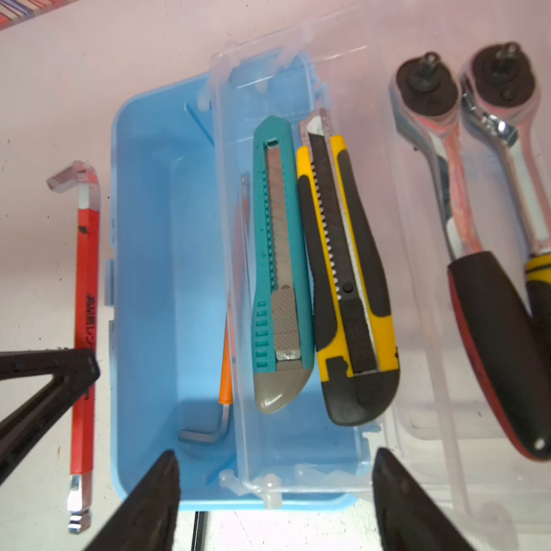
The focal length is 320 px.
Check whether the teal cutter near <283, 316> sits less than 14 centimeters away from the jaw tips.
yep
